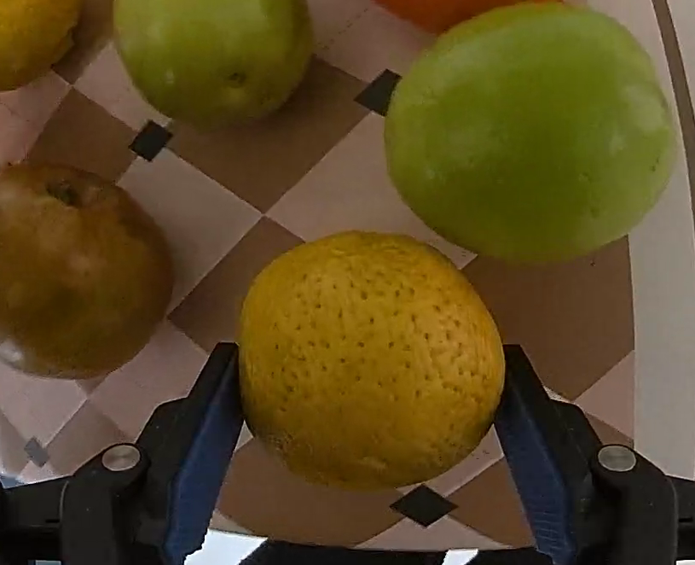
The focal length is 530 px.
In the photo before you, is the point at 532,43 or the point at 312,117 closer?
the point at 532,43

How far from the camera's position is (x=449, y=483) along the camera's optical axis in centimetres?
14.2

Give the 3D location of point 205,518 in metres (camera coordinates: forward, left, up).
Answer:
(0.083, 0.025, -0.042)

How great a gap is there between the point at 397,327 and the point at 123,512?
5.2 centimetres

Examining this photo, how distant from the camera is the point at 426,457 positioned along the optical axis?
0.288ft

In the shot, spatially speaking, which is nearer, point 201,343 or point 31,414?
point 201,343

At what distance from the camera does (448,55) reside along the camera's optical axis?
89 mm

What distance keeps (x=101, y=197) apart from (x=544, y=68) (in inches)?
4.50

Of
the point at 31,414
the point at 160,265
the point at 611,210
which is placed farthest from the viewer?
the point at 31,414

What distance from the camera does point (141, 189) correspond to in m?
0.166

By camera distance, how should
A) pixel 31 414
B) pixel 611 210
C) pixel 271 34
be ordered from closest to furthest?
1. pixel 611 210
2. pixel 271 34
3. pixel 31 414

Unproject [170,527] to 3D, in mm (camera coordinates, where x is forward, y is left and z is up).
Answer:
(66, 25, -35)

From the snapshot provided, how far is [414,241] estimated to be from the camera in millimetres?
104

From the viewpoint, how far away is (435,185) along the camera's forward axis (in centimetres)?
9.4

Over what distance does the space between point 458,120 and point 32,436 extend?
21.3 centimetres

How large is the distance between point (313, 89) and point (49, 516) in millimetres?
127

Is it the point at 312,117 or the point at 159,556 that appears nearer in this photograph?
the point at 159,556

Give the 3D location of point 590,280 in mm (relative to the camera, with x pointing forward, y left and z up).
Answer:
(127, -63, -1)

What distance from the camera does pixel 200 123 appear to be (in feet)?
0.419

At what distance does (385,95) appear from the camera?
0.139m

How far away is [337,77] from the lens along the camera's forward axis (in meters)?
0.143

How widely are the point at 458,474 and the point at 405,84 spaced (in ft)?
0.346

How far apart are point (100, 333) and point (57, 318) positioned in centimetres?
1.3
